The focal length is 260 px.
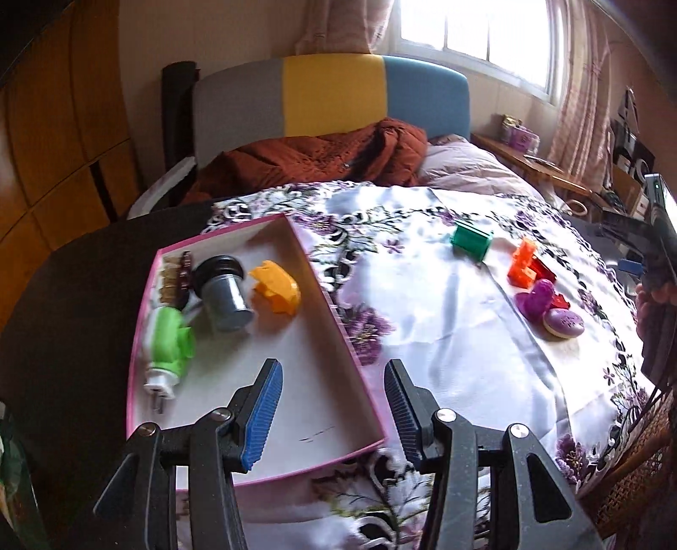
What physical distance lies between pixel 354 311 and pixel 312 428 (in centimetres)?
12.2

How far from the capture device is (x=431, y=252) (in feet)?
1.07

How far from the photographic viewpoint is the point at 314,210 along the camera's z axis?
0.41 m

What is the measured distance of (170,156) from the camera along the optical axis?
2.824 feet

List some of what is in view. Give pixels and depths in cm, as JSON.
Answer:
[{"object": "pink-rimmed cardboard box", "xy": [310, 345], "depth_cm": 22.5}]

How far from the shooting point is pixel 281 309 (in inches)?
9.55

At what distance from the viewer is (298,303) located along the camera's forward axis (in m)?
0.24

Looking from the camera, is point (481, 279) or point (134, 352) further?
point (481, 279)

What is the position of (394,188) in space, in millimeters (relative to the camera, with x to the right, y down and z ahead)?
(119, -208, 468)

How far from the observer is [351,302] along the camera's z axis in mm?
266

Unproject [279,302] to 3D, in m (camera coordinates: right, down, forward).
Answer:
(-0.049, 0.007, 0.237)

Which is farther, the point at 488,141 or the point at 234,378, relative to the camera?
the point at 488,141

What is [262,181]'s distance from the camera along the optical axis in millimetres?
610

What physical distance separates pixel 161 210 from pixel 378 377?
0.55 m

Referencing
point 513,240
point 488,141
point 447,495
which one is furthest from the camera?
point 488,141

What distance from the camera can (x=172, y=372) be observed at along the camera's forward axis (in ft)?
0.56

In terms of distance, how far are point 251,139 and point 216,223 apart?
0.64 metres

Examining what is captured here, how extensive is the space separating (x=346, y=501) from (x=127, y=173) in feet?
4.94
